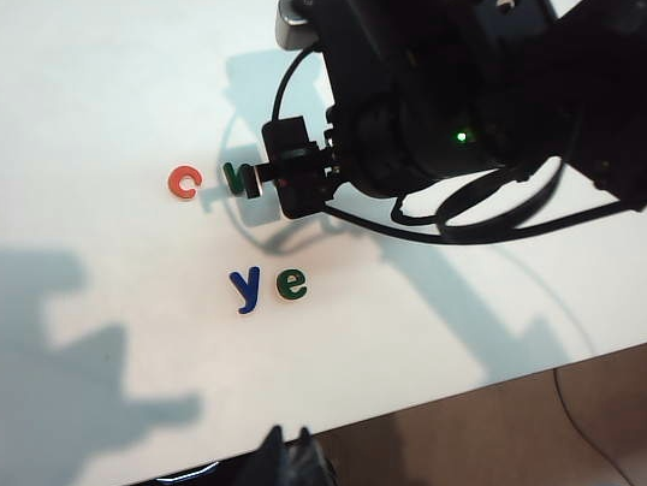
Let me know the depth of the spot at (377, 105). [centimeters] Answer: About 29.4 centimeters.
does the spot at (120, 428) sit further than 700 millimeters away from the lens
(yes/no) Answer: No.
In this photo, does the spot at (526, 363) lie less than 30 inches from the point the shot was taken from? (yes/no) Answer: Yes.
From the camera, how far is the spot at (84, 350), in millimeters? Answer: Somewhere near 369 millimeters.
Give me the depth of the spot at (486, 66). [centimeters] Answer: Looks like 20.8 centimeters.
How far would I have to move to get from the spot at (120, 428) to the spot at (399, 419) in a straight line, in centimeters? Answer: Roughly 99.6 centimeters in a straight line.
